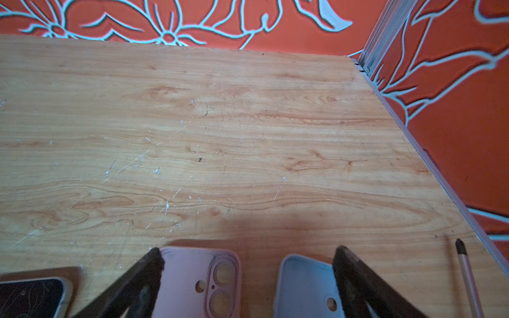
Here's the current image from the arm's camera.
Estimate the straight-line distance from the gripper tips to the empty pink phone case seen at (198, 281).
About 73 mm
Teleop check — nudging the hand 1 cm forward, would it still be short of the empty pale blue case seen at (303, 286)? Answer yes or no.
Yes
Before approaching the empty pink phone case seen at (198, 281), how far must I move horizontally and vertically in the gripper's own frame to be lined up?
Left 38 mm, down 58 mm
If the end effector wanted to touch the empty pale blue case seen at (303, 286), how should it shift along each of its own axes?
Right 45 mm, down 64 mm, forward 20 mm
